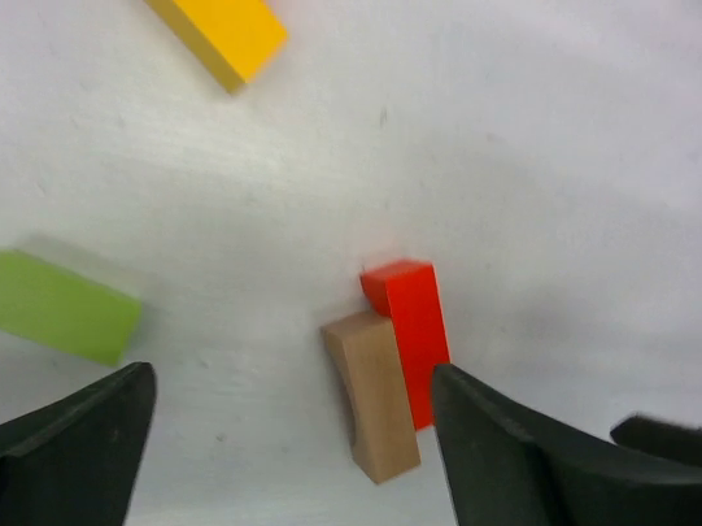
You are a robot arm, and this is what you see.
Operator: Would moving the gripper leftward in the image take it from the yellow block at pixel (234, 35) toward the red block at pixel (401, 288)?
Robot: no
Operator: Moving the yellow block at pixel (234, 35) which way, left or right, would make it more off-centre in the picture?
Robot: left
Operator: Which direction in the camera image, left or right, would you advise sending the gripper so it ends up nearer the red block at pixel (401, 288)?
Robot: right
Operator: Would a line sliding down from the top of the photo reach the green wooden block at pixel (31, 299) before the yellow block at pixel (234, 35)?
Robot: no
